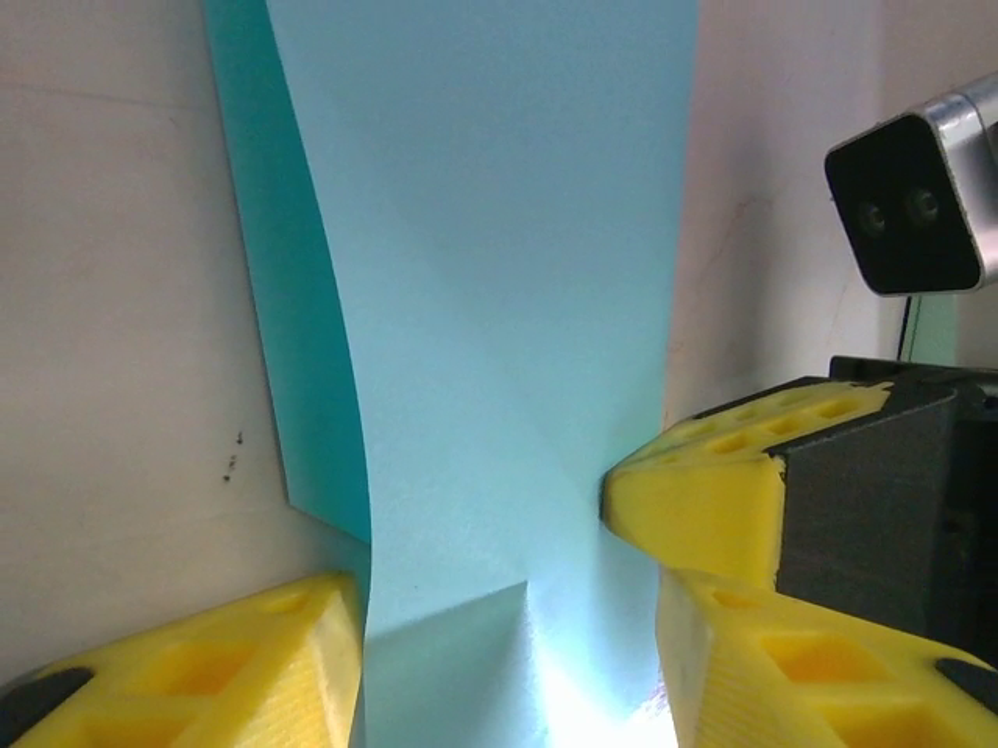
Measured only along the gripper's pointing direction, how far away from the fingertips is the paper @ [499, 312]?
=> 3.5 centimetres
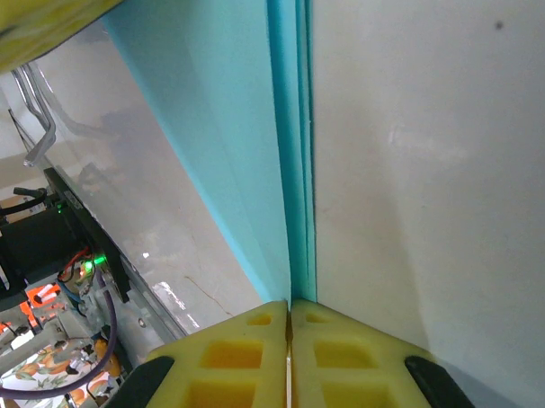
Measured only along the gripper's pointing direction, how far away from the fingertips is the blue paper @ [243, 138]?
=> 0.8 centimetres
